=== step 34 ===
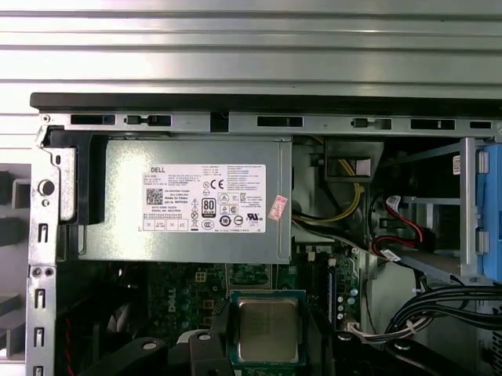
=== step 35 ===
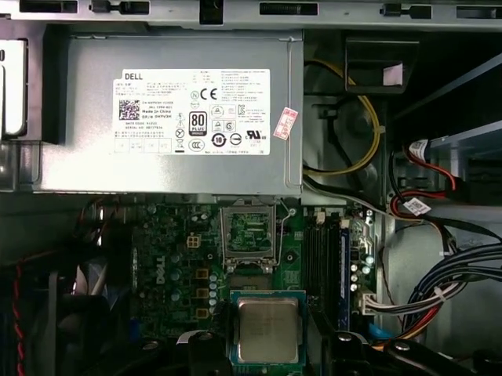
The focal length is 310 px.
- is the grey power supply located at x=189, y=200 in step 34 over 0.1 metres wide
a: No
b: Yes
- a
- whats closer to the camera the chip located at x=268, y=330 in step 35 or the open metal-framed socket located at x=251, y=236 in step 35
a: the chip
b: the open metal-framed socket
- a
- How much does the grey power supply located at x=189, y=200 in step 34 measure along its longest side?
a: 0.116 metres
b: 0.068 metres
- a
